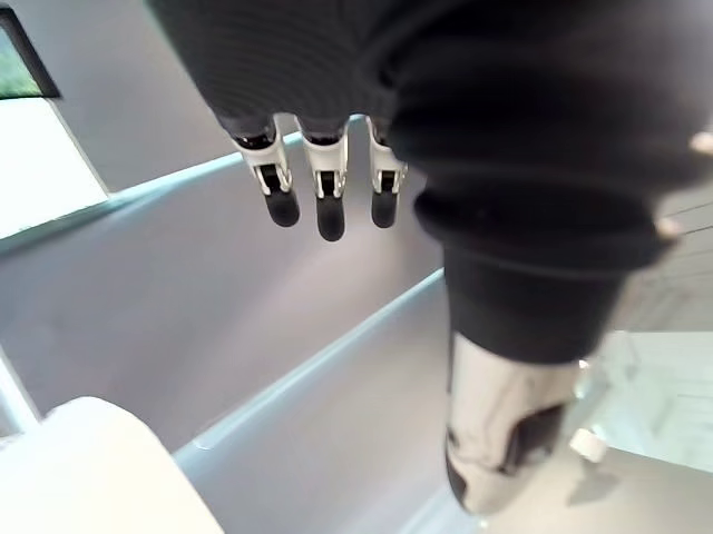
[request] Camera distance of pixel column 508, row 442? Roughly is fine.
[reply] 4 inches
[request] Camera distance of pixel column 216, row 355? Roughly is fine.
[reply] 36 inches
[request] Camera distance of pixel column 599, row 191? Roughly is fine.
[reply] 2 inches
